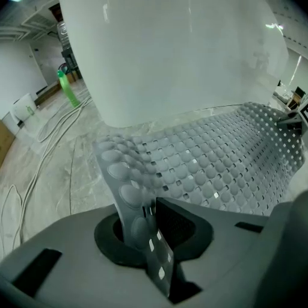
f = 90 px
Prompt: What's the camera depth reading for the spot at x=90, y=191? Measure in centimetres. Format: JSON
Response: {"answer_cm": 15.5}

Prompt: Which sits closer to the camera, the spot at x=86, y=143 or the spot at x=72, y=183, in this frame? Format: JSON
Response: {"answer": "spot at x=72, y=183"}

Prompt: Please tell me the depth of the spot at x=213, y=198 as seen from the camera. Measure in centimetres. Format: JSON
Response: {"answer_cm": 14.0}

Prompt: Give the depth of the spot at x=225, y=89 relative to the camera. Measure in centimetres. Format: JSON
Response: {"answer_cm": 25.3}

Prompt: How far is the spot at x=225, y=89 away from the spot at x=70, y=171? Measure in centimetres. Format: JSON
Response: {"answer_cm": 58.1}

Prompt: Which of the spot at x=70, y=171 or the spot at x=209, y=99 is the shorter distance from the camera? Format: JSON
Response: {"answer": "spot at x=70, y=171"}

